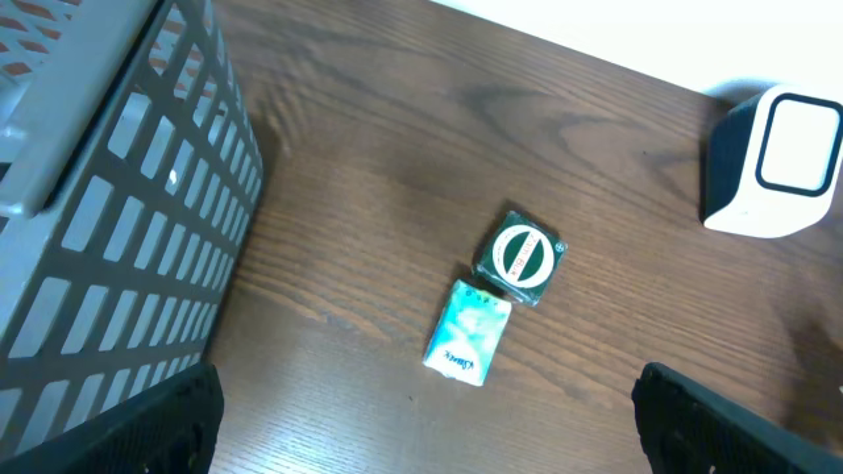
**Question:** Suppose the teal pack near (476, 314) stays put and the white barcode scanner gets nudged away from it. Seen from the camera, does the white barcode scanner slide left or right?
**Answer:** right

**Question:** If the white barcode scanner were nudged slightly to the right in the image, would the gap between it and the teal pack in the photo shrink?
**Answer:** no

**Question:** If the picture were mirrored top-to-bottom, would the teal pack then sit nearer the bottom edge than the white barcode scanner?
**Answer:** no

